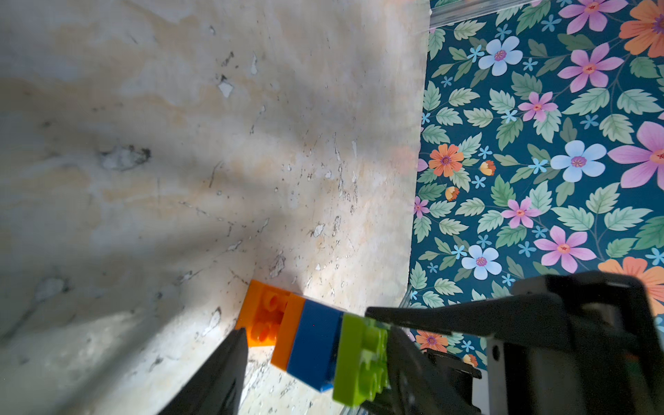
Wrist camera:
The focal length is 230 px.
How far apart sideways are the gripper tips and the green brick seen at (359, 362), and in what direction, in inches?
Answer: Right: 0.6 in.
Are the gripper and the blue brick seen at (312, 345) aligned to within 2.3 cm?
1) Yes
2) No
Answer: 1) Yes
